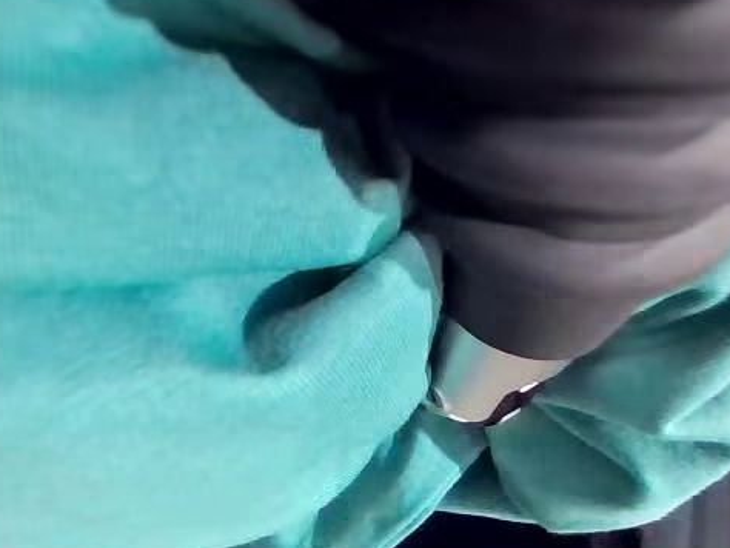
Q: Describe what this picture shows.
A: A close-up of crumpled teal fabric pressed against a dark, blurry object with a shiny silver metallic piece at its lower end.
Q: Let me know the depth of the spot at pixel (541, 356). Report lengths in millimeters. Reply in plain English.
A: Close to 75mm.
Q: How much distance separates the camera from the spot at pixel (663, 231)? Report lengths in millimeters. Reply in plain English.
A: It's 64mm away.
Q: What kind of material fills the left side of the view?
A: Teal woven or knitted cloth
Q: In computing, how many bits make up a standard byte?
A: Eight
Q: depth from camera for the teal cloth at pixel (119, 259)
Report lengths in millimeters. Reply in plain English.
A: Approximately 57mm.
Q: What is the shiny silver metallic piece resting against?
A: Teal fabric
